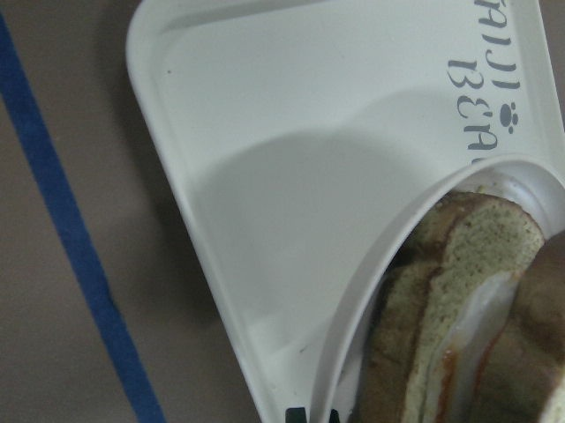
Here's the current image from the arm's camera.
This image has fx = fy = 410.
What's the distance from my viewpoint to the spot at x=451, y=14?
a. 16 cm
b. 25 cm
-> b
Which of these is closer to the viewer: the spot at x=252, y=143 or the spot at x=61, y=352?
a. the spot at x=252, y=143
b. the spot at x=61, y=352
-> b
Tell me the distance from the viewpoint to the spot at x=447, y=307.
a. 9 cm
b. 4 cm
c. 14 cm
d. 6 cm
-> c
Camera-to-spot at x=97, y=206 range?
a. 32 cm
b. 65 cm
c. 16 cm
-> c
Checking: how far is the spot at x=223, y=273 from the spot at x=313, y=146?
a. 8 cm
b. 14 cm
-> a
